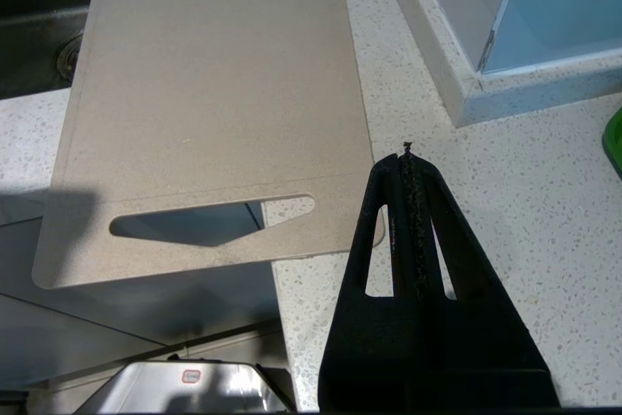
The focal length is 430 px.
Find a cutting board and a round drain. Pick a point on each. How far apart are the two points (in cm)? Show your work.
Cutting board: pixel (214, 120), depth ≈ 35.3 cm
Round drain: pixel (65, 51), depth ≈ 67.3 cm
Gap across the image ≈ 39.1 cm
Depth gap = 67.3 - 35.3 = 32.0 cm
Total distance = √(gap across the image² + depth gap²) = √(39.1² + 32.0²) = 50.5 cm
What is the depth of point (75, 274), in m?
0.296
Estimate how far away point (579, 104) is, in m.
0.375
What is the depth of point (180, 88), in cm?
36.8
